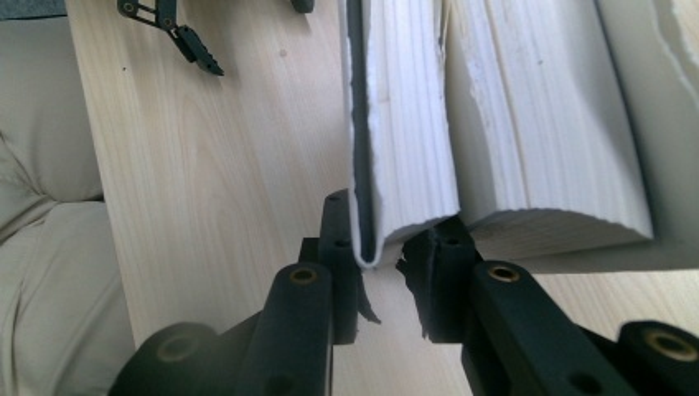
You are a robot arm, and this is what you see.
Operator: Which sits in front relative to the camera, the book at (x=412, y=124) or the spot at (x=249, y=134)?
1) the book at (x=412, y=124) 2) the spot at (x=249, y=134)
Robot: 1
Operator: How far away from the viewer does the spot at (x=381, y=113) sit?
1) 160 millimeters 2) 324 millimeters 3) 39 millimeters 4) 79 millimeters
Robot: 4
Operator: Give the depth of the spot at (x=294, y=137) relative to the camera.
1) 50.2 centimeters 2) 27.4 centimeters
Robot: 2
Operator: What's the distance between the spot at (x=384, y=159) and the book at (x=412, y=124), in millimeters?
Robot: 10 millimeters
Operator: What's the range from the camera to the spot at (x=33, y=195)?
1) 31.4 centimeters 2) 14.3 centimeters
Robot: 1
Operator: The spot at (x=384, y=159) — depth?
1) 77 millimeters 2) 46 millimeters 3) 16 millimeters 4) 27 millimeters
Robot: 1
